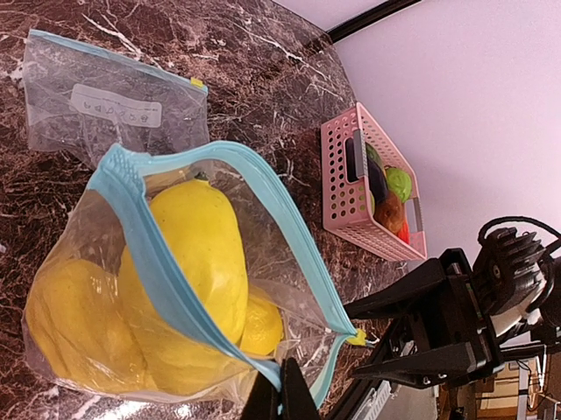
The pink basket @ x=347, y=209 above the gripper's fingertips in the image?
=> Yes.
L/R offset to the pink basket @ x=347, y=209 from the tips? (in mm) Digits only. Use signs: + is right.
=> 98
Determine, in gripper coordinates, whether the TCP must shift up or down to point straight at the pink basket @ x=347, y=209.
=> down
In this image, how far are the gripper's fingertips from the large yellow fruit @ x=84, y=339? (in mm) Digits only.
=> 91
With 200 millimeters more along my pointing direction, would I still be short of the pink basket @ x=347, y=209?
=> Yes.
